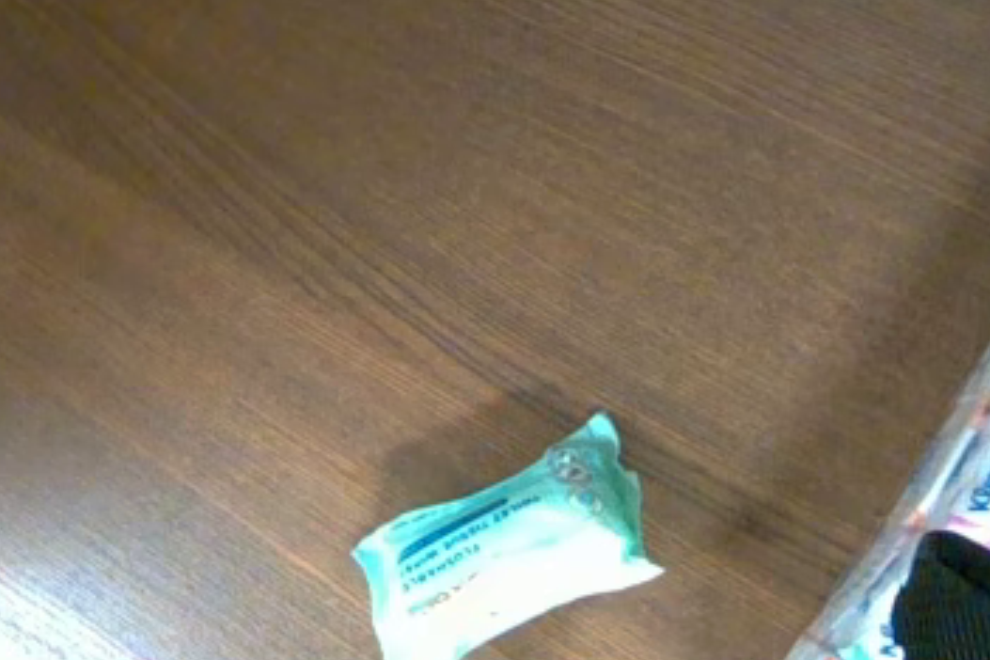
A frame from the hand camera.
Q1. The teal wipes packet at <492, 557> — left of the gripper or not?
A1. no

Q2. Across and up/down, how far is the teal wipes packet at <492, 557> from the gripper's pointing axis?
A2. right 0.013 metres, then down 0.178 metres

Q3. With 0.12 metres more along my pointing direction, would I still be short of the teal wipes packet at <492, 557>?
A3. yes

